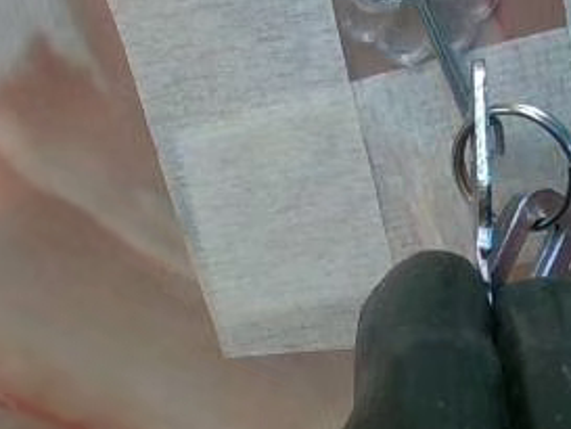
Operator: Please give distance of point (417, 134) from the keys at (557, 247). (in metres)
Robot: ~0.03 m.
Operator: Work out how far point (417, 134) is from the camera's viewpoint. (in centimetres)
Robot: ~13 cm.
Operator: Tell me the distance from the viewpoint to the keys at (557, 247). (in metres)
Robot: ~0.12 m.
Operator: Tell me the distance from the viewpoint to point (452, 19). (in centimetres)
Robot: ~12 cm.
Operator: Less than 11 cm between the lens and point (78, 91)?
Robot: No.
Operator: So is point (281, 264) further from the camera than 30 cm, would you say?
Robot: No.
